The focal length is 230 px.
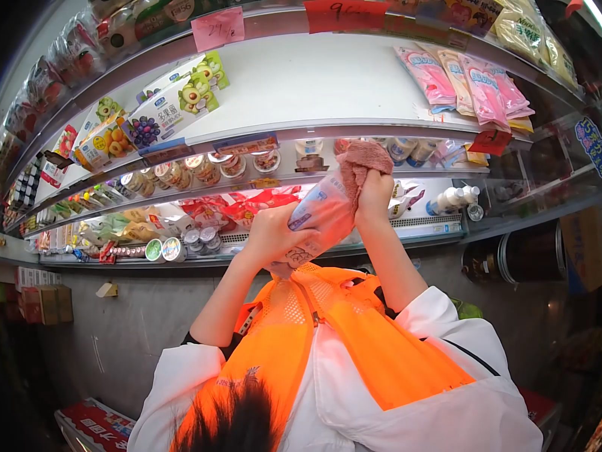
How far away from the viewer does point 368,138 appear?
62.1cm

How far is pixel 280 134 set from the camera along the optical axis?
0.547m

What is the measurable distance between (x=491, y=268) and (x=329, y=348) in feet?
4.369

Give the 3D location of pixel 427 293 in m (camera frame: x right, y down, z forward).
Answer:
(0.198, 0.109, 0.317)

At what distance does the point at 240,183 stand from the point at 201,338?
22.47 inches

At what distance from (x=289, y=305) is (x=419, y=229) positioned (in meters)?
0.877

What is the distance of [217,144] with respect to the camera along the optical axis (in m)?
0.504

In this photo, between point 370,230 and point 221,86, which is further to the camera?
point 221,86

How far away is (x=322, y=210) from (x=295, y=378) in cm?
22.9

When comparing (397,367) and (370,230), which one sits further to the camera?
(370,230)

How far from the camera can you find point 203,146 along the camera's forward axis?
51.5cm

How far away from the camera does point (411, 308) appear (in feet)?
1.004

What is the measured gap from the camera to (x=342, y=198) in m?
0.329

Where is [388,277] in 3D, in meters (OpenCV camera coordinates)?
(0.136, 0.081, 0.338)

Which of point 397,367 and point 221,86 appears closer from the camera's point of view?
point 397,367

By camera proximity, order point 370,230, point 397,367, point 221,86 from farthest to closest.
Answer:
point 221,86 > point 370,230 > point 397,367

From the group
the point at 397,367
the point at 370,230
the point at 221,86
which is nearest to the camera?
the point at 397,367

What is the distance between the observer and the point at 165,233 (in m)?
0.961

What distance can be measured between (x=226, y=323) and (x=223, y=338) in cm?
2.6

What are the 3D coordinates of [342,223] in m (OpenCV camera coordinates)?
(0.066, -0.004, 0.363)

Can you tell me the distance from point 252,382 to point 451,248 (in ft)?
5.032

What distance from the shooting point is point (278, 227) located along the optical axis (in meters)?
0.338

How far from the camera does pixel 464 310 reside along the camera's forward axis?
956 mm
